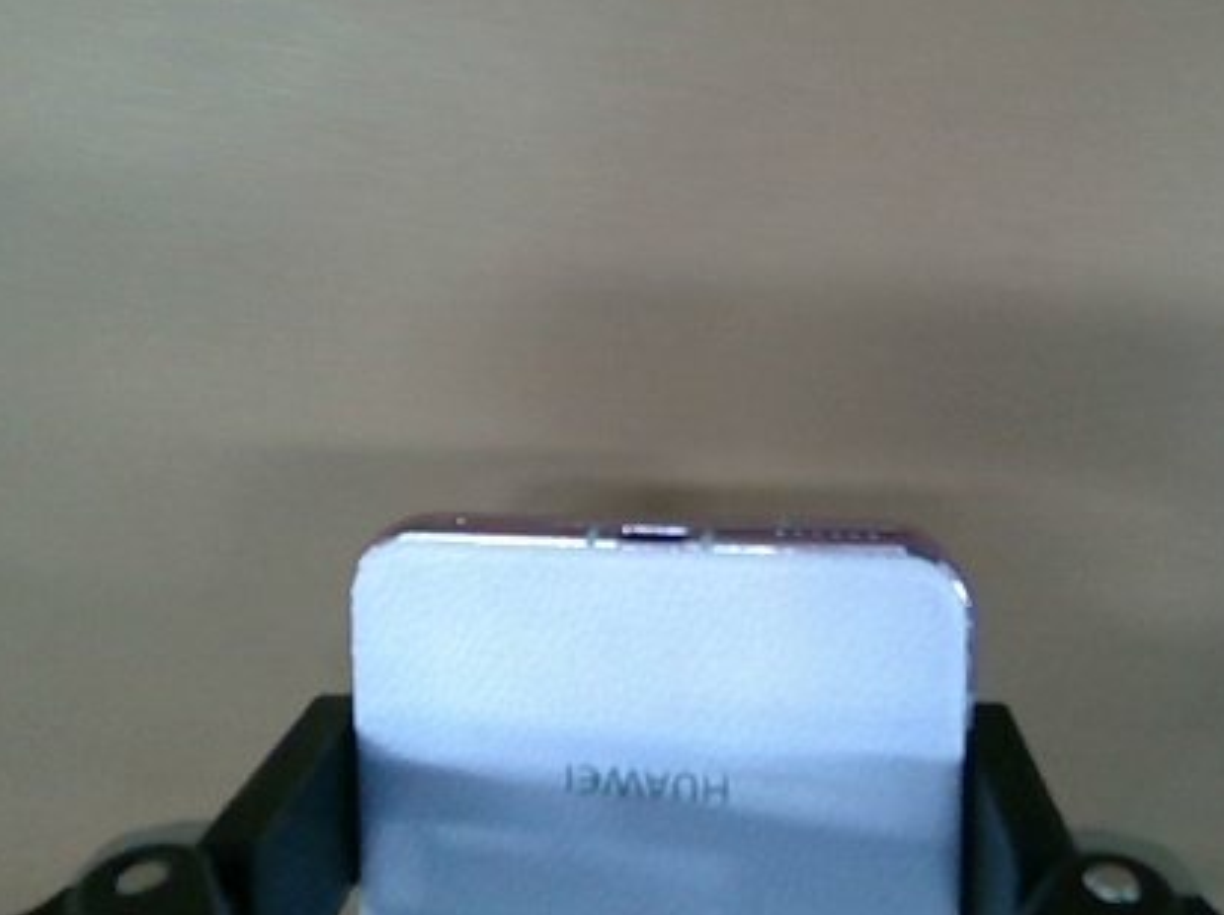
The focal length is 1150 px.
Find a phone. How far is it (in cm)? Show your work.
Position in the image: (665, 750)
Edges: (363, 774), (961, 774)
Span in pixels = 961 - 363 = 598 px
Actual span ≈ 7.1 cm
Depth = focal length × actual span / span in pixels = 1150 × 7.1 / 598 = 13.7 cm
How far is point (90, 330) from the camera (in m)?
0.195
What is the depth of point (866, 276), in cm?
19.9
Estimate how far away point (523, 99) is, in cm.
19.4
